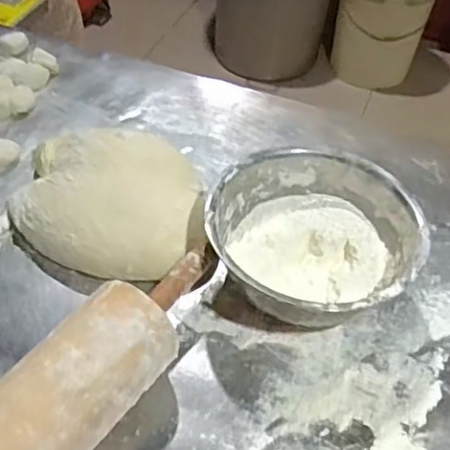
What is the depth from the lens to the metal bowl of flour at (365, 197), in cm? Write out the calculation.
Opposite edges: (204, 229), (429, 230)
Real size parallel to the image plane ~ 21.0 cm
Apparent size = sqrt((429 - 204)**2 + (230 - 229)**2) = 225 px
Focal length ~ 630 px
Distance from the camera = focal length * real size / apparent size = 630 * 21.0 / 225 = 58.8 cm
